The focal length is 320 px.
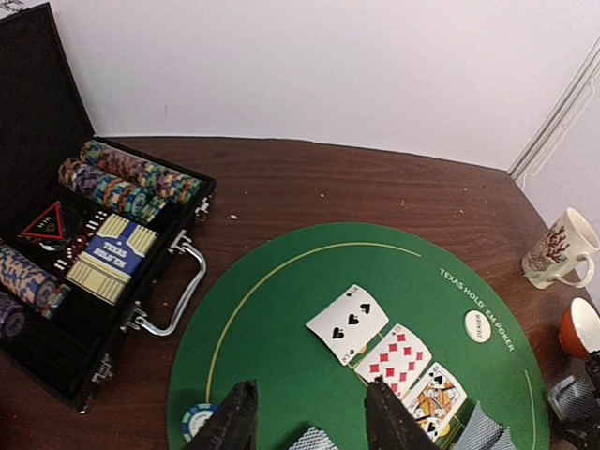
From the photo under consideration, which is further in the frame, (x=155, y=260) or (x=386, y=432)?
(x=155, y=260)

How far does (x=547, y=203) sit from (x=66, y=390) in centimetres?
101.2

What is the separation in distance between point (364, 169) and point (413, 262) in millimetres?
196

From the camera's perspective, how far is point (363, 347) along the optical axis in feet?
1.05

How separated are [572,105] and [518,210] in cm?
33.6

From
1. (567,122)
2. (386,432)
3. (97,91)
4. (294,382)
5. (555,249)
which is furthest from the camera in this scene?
(567,122)

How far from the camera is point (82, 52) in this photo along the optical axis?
30.8 cm

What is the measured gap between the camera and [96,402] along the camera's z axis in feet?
0.68

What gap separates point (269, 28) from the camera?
37.1 cm

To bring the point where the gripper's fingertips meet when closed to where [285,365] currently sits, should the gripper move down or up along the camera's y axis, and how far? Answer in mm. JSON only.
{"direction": "down", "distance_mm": 73}

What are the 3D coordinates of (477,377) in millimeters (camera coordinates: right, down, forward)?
(209, 177, 327)

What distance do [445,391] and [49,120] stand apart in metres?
0.58

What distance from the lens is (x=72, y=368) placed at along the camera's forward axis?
0.21 m

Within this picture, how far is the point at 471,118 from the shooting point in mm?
587

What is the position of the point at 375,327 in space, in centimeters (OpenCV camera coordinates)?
(7.4, 10.4, 33.7)

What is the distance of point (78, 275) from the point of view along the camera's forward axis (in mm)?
252

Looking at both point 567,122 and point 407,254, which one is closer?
point 407,254

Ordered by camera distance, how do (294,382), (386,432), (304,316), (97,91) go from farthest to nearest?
1. (97,91)
2. (304,316)
3. (294,382)
4. (386,432)

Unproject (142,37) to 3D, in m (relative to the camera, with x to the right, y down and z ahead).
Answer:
(-0.224, -0.265, 0.326)

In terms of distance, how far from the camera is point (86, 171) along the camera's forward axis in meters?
0.31

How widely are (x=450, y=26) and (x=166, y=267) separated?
0.55m

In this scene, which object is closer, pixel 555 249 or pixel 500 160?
pixel 555 249

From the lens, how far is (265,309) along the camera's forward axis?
0.32 meters

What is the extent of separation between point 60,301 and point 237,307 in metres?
0.18

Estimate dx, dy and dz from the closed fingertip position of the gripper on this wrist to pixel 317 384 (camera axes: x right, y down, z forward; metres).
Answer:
(0.007, 0.092, 0.187)

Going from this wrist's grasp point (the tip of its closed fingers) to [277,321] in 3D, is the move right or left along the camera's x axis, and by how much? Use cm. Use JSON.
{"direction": "left", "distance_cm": 3.4}

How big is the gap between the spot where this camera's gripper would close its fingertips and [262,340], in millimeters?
214
